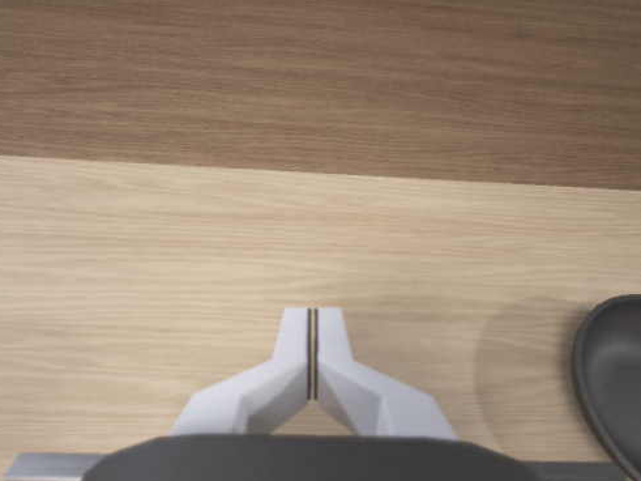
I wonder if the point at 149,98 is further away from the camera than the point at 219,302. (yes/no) yes
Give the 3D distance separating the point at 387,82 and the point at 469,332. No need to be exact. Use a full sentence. The vector from the point at 387,82 to the point at 469,332 has a length of 6ft.
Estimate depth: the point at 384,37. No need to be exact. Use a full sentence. The distance from the camera to the point at 384,37 comes out to 7ft.
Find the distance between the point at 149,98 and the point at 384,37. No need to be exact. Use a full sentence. The vector from the point at 149,98 to the point at 384,37 has a length of 4ft.
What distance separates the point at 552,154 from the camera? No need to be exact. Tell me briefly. The point at 552,154 is at a depth of 5ft.
